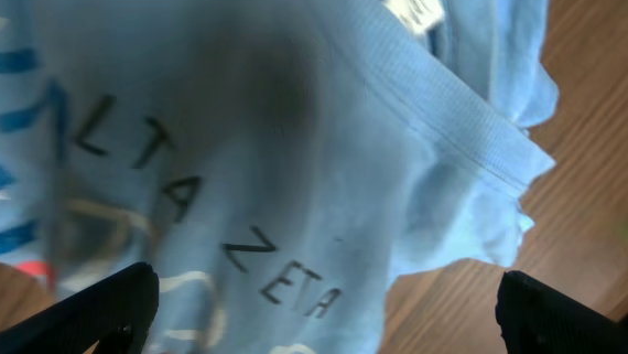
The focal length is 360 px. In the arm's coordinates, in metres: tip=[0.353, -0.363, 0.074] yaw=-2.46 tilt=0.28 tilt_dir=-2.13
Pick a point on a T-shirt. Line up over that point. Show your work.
T-shirt: pixel (251, 133)
Going straight down, the gripper lands at: (305, 228)
Gap right in the image: about -0.015 m
Gap up in the image: about 0.032 m
Image right, in the arm's axes = (cos(yaw), sin(yaw)) = (cos(-2.46), sin(-2.46)) = (-0.777, -0.630)
Image up, in the arm's axes = (-sin(yaw), cos(yaw)) = (0.630, -0.777)
Move = gap right * image right + gap up * image up = -0.015 * (-0.777, -0.630) + 0.032 * (0.630, -0.777) = (0.032, -0.015) m
Goal = tip + move = (0.353, -0.363) + (0.032, -0.015) = (0.385, -0.378) m
Distance to move = sqrt(0.032^2 + (-0.015)^2) = 0.035 m
Lined up already (within 0.02 m)? 0.035 >= 0.02, so no
